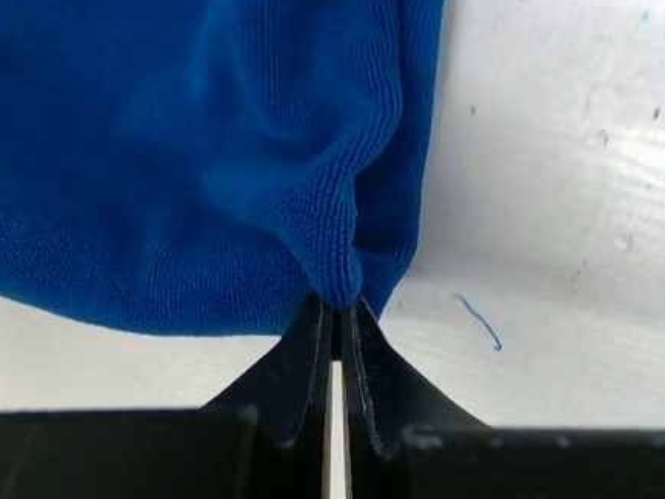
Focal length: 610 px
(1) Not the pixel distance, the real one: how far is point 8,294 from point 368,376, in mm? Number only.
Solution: 120
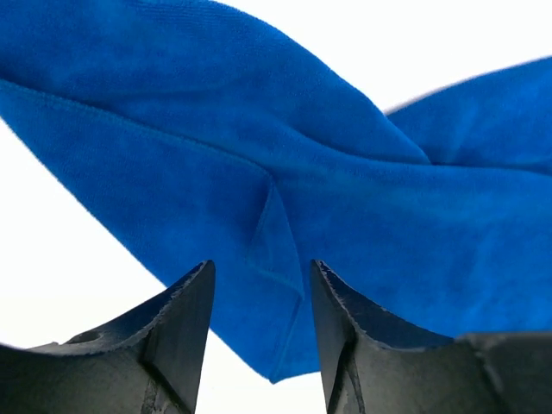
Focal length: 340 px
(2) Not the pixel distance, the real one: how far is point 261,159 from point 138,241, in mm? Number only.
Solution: 88
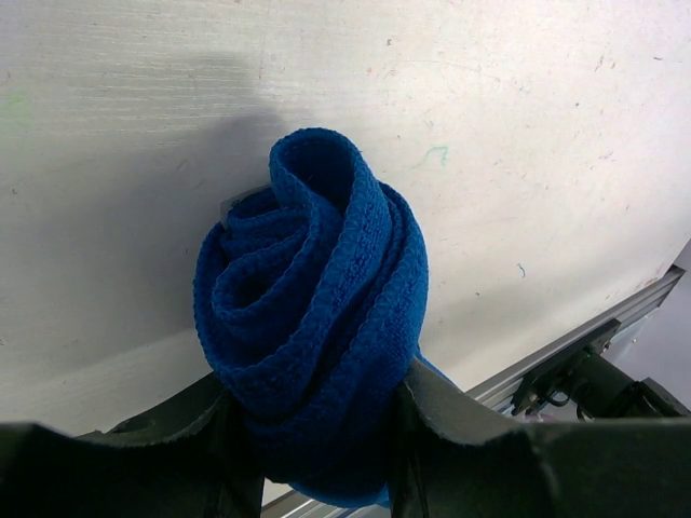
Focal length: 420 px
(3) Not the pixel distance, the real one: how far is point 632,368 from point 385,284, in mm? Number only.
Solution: 835
